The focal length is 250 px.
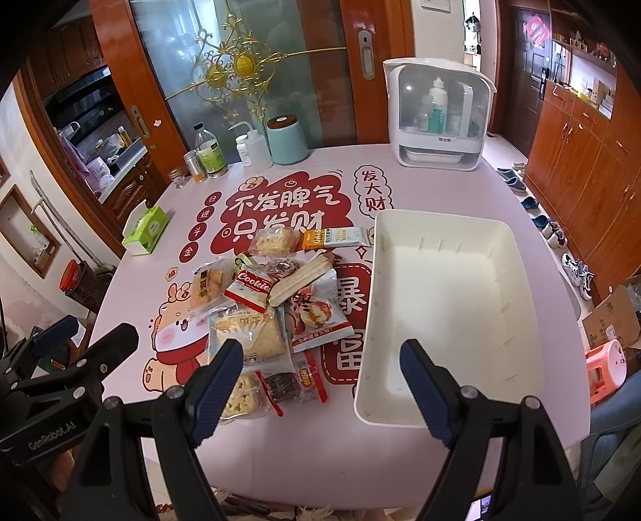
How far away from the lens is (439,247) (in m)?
0.412

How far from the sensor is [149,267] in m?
0.529

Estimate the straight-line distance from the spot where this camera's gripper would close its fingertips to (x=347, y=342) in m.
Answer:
0.241

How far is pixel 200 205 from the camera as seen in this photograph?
637 mm

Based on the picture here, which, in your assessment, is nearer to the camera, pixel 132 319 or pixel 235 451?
pixel 235 451

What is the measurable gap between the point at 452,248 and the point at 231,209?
1.724ft

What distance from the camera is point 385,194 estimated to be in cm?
53.5

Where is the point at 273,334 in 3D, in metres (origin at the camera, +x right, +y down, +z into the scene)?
(-0.071, 0.088, 0.356)

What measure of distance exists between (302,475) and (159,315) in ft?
1.361

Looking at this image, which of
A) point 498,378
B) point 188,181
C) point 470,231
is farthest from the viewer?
point 188,181

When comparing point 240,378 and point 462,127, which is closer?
point 240,378

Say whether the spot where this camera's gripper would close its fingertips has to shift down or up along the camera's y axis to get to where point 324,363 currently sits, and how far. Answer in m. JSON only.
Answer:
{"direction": "down", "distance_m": 0.092}

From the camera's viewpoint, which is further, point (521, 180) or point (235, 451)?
point (521, 180)

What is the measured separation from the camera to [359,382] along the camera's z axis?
238mm

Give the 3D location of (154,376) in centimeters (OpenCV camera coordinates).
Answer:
(-31.8, 19.3, 35.9)

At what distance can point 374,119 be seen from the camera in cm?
63.5

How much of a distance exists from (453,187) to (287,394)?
582 mm

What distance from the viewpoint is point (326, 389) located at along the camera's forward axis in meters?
0.322

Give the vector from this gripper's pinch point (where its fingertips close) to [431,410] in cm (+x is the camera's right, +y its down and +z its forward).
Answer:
(4.1, 1.5, -5.2)

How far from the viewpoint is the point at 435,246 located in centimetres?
41.3

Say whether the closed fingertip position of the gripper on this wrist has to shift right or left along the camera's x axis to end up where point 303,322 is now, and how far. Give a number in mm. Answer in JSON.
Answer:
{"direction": "left", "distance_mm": 25}

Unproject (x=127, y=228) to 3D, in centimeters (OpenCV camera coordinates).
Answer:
(-52.0, -12.7, 49.8)

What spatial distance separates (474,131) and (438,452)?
0.675 metres

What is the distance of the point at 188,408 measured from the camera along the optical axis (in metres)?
0.066

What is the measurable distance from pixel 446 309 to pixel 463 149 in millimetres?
428

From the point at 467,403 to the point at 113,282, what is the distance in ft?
2.662

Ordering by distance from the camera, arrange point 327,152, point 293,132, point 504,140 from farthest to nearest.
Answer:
point 504,140 > point 327,152 > point 293,132
